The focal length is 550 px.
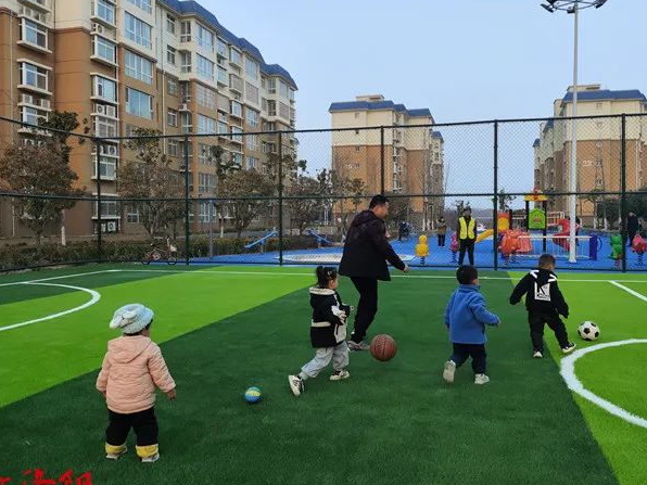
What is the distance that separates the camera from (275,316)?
892 centimetres

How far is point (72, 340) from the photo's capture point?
737 centimetres

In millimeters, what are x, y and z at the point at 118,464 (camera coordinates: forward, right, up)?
(3675, -1338, -1455)

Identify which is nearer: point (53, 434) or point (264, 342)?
point (53, 434)

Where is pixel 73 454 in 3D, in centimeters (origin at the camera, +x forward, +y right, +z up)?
(384, -171, -145)

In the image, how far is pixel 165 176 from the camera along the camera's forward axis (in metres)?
32.4

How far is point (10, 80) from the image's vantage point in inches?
1490

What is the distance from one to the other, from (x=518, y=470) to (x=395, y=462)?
0.76 m

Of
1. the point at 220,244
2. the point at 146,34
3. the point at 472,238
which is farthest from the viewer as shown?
the point at 146,34

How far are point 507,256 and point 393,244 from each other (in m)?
16.1

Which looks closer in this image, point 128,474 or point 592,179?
point 128,474

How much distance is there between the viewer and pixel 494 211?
15.3 metres

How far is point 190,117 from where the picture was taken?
184 feet

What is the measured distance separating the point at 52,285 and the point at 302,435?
10.7 meters

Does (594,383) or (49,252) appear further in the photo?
(49,252)

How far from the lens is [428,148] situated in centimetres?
2847

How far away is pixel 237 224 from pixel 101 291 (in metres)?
20.3

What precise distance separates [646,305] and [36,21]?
4317 cm

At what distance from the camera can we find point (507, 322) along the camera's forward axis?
8205 millimetres

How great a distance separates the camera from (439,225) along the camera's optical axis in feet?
95.3

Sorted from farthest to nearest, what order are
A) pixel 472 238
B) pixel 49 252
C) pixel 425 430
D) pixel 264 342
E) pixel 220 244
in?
1. pixel 220 244
2. pixel 49 252
3. pixel 472 238
4. pixel 264 342
5. pixel 425 430

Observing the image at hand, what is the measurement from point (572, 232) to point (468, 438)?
16.5 metres

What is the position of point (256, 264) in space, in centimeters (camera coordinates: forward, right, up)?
(1841, -222, -72)
